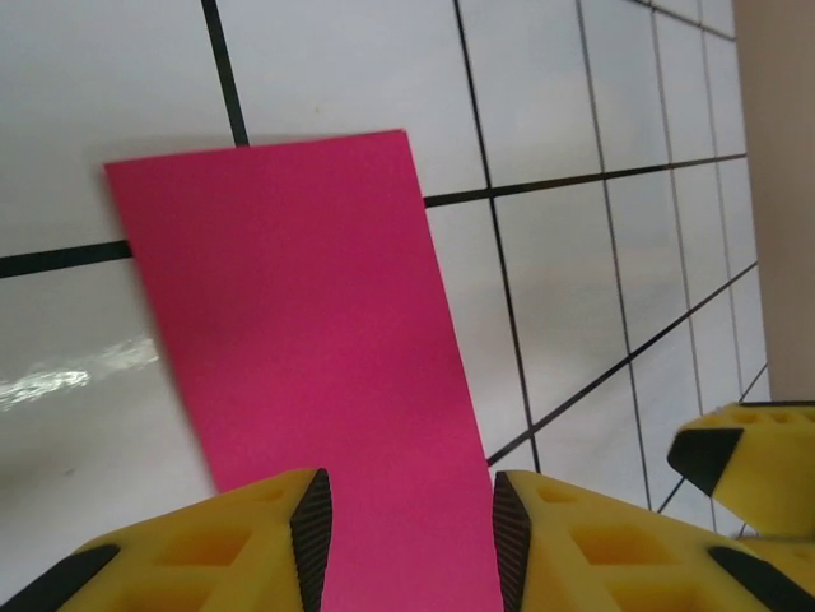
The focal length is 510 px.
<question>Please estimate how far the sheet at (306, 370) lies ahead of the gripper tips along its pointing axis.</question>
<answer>about 0.048 meters</answer>
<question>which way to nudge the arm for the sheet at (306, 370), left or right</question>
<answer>left</answer>
